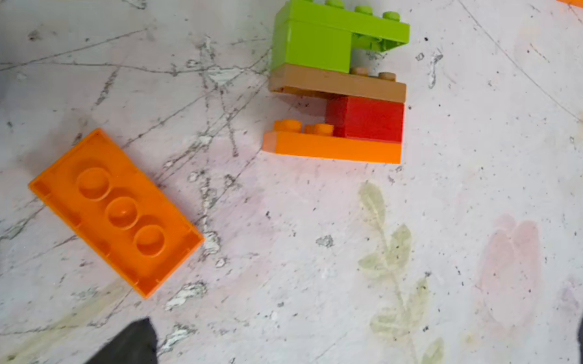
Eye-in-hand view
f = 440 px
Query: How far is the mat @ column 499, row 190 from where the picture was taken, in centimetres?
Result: 27 centimetres
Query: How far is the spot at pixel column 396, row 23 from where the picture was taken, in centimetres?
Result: 21 centimetres
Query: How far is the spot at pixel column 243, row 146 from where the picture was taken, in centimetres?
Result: 23 centimetres
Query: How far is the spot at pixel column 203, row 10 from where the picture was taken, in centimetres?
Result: 21 centimetres
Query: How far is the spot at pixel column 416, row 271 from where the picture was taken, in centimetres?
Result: 26 centimetres
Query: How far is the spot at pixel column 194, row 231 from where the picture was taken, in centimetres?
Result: 21 centimetres
